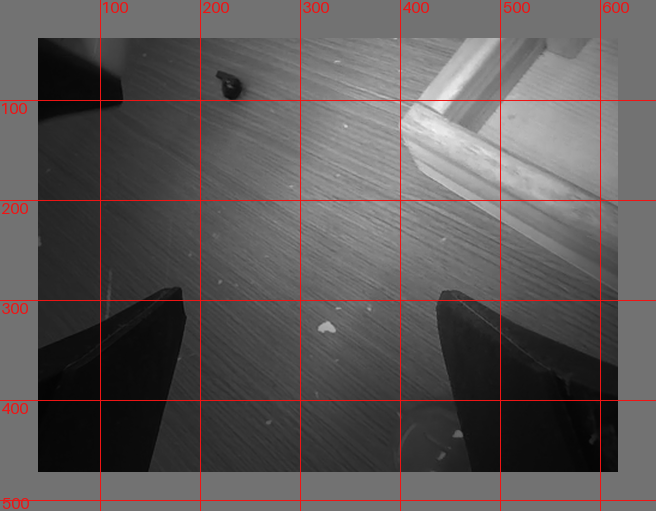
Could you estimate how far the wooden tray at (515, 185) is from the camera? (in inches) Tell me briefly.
It's roughly 8.0 in from the lens.
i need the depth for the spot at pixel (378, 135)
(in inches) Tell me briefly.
About 11.6 in from the camera.
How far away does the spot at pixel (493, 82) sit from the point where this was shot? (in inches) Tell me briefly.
9.5 in or so.
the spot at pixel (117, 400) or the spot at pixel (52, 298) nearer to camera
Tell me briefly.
That's the spot at pixel (117, 400).
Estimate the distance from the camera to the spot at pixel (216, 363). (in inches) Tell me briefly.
It's 11.5 in away.
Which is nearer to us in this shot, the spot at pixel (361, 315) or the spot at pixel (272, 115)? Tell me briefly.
Going with the spot at pixel (361, 315).
